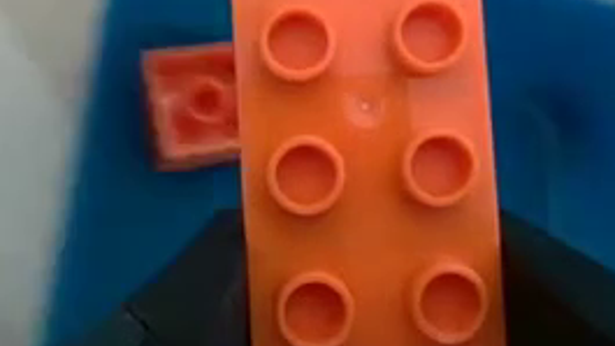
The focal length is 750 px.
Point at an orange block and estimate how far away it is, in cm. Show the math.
Pixel: (358, 10)
Endpoints: (241, 119), (489, 104)
Size in the image = sqrt((489 - 241)**2 + (119 - 104)**2) = 248 px
True size ~ 3.1 cm
Distance = focal length * true size / size in the image = 750 * 3.1 / 248 = 9.4 cm
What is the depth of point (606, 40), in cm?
24.1
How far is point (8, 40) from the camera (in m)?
0.225
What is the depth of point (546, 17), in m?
0.234
